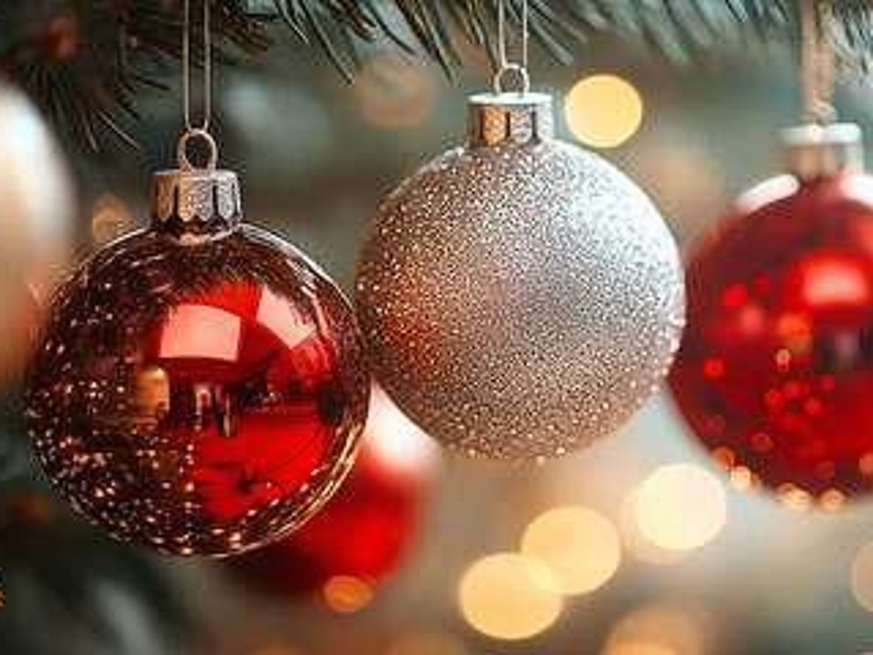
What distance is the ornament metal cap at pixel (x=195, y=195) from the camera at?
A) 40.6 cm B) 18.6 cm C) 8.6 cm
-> A
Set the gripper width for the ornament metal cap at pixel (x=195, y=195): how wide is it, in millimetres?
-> 17 mm
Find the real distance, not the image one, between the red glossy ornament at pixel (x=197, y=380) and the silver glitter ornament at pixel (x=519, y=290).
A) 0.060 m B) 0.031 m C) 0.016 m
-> A
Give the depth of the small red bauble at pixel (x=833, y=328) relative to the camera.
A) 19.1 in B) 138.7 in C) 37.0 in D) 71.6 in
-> A
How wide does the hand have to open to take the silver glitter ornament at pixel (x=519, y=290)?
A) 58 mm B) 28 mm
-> A
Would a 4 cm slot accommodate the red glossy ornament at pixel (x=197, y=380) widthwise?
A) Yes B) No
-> B
